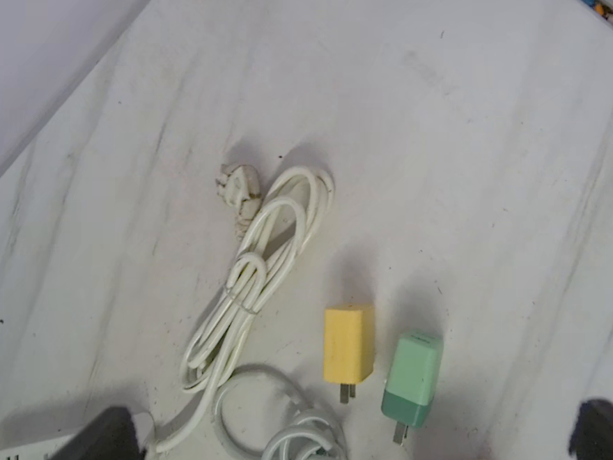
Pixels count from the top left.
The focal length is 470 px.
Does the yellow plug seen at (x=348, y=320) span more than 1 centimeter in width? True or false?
True
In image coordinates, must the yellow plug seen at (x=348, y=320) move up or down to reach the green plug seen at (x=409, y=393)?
Down
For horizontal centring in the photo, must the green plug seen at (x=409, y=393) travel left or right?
Left
